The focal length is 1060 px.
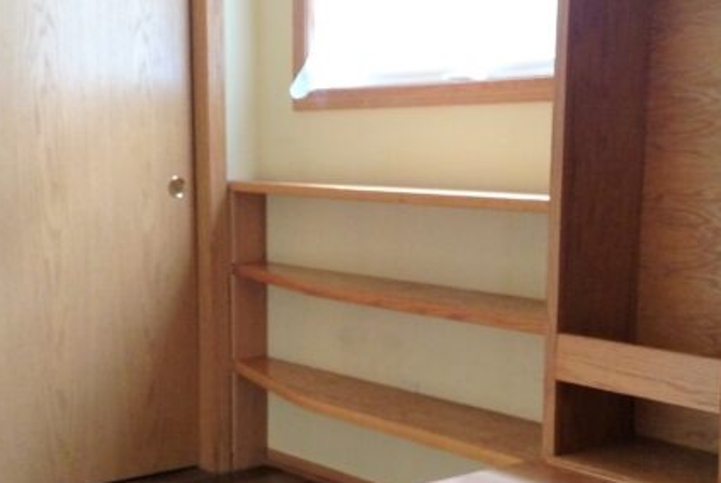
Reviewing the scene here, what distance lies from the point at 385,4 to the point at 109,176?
1019 mm

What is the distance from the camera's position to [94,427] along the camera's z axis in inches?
135

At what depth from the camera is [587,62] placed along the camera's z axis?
2202mm

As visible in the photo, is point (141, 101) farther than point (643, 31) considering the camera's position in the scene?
Yes

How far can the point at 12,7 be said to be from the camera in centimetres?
320

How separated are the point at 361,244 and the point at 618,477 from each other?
1.41m

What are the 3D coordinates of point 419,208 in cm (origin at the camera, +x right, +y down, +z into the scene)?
(17, -10, 310)

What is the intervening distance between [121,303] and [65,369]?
0.90 ft

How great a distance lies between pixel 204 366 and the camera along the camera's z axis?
363cm

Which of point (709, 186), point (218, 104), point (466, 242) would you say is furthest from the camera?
point (218, 104)

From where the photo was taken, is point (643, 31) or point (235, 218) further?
point (235, 218)

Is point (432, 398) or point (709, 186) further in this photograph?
point (432, 398)

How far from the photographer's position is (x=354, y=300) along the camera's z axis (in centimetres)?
292

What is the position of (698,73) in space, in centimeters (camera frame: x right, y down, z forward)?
(71, -35, 221)

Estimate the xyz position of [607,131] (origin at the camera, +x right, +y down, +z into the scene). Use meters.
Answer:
(0.53, -0.23, 2.25)

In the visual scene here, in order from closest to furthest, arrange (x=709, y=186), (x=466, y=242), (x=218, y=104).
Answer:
(x=709, y=186) → (x=466, y=242) → (x=218, y=104)

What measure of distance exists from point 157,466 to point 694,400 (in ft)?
7.04

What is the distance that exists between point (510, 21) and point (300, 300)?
1.26 meters

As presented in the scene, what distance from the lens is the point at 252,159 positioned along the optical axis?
369 cm

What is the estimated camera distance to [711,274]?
221 cm

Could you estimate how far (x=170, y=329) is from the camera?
358 cm

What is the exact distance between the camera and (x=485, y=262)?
290 cm

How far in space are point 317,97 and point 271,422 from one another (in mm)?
1155
